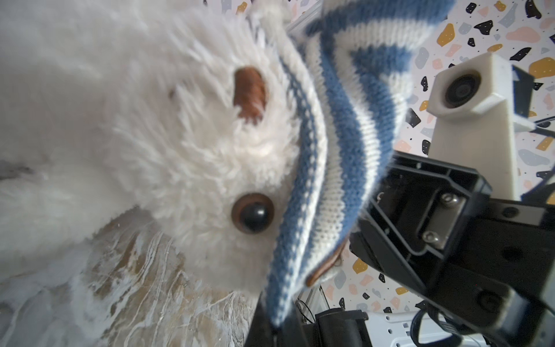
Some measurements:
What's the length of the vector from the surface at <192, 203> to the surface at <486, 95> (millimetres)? 166
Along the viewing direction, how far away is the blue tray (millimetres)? Blue tray not found
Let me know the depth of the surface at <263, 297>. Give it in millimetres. 70
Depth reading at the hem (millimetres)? 66
